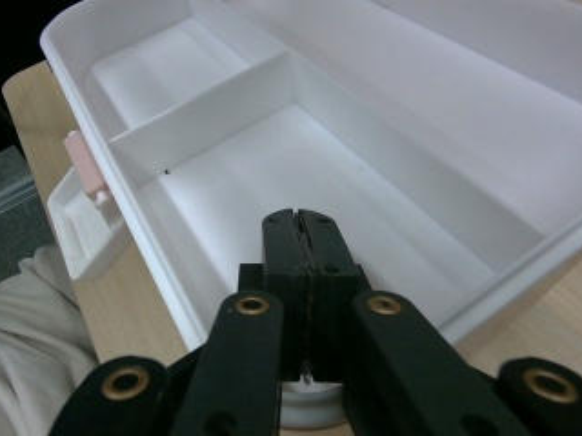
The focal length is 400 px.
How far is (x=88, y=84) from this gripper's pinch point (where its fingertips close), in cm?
15.4

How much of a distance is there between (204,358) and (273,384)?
0.036 ft

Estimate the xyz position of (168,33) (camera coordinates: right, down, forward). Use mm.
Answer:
(-68, -102, 213)

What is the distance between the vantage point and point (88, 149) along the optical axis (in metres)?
0.128

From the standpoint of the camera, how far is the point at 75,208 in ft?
0.484

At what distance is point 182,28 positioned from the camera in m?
0.214

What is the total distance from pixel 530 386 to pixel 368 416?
0.024 m

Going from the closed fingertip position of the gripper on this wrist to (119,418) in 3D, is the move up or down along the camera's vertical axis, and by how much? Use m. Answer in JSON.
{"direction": "down", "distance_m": 0.019}

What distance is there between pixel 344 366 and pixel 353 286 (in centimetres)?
1.6

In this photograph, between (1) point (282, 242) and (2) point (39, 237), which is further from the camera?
(2) point (39, 237)

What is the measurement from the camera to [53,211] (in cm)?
15.1

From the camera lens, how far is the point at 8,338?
0.287m

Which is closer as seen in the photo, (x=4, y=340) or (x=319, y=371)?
(x=319, y=371)

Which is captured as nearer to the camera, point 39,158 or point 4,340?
point 4,340

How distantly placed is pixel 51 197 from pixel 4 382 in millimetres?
163

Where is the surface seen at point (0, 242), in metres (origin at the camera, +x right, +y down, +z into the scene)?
(-0.873, 0.074, 1.122)

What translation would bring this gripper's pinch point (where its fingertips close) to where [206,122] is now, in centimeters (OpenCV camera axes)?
(-3.4, -4.4, 4.1)

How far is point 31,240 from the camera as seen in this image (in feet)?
3.649

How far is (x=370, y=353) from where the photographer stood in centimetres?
6.3

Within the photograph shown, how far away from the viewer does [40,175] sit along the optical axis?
307 millimetres

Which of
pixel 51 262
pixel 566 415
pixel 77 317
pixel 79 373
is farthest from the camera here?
pixel 51 262

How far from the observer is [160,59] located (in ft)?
0.657

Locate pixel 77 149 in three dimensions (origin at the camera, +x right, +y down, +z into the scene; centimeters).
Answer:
(-7.4, -2.4, 13.1)

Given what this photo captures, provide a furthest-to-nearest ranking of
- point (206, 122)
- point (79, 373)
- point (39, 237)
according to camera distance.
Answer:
point (39, 237), point (79, 373), point (206, 122)

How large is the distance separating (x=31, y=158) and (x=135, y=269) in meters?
0.163

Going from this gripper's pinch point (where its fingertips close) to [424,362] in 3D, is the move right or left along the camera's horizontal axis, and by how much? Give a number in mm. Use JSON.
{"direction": "right", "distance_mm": 18}

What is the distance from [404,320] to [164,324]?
0.192 metres
